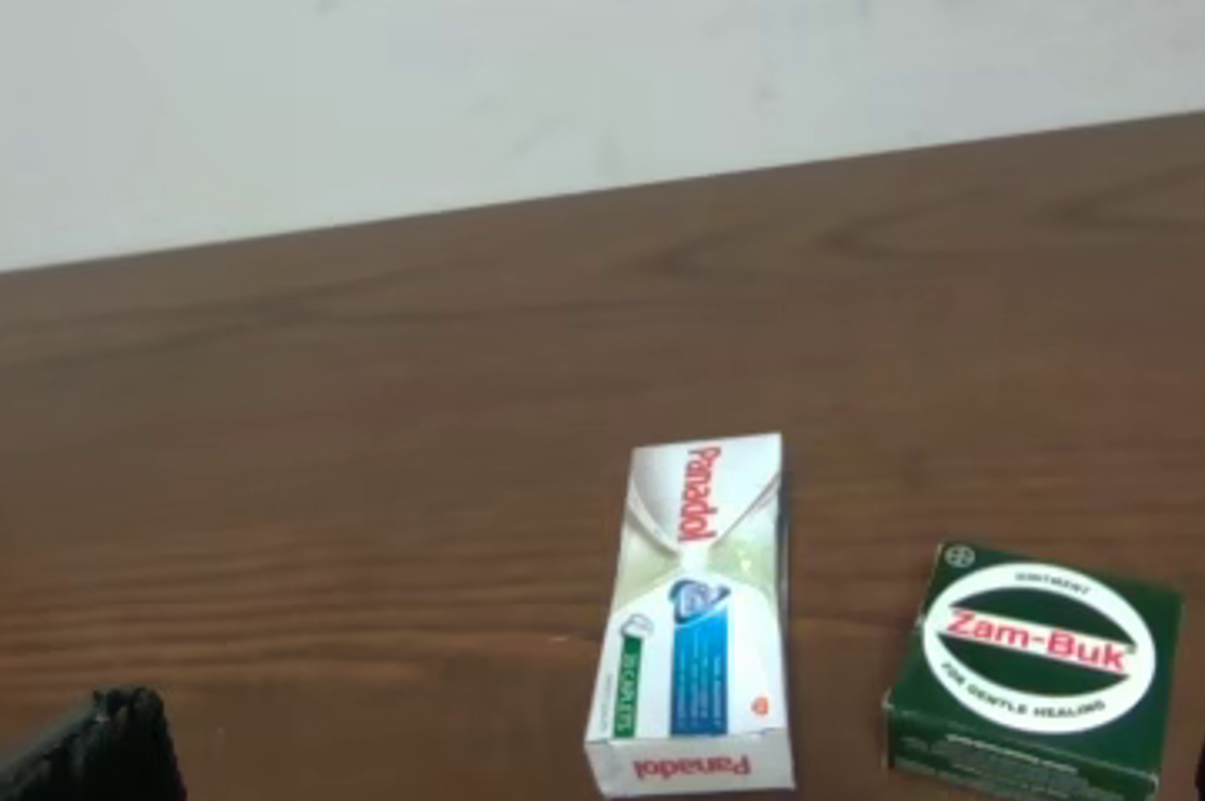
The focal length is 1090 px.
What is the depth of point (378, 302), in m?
0.542
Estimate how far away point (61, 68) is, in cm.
58.5
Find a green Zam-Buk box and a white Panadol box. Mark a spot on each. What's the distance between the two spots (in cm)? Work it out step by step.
Green Zam-Buk box: pixel (1036, 672), depth: about 26.5 cm
White Panadol box: pixel (689, 715), depth: about 26.8 cm
Offset in the image plane: about 8.6 cm
Depth offset = 26.8 - 26.5 = 0.3 cm
Total distance = sqrt(offset in the image plane^2 + depth offset^2) = sqrt(8.6^2 + 0.3^2) = 8.6 cm
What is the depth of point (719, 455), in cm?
34.5
